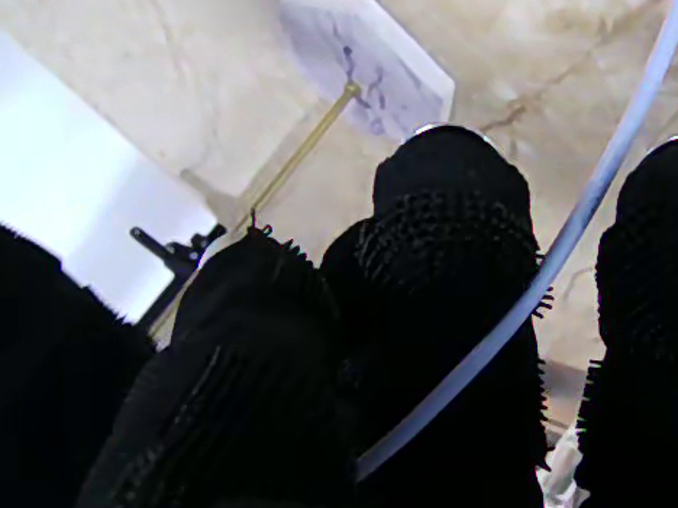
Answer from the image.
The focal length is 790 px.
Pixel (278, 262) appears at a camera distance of one hundred seven millimetres.
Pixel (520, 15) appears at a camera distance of two hundred eighty-three millimetres.
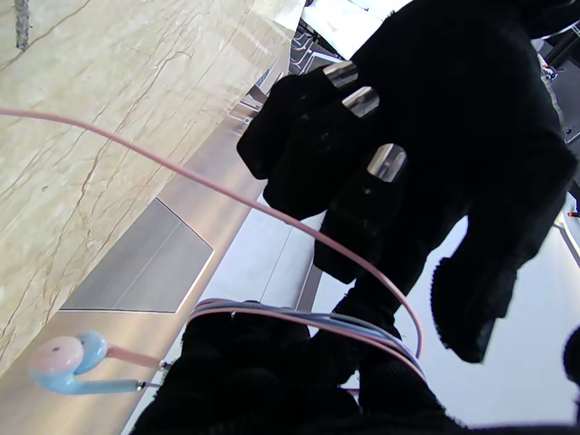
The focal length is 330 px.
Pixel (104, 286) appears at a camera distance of four hundred sixty-three millimetres.
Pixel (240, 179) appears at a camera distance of six hundred seventy-four millimetres.
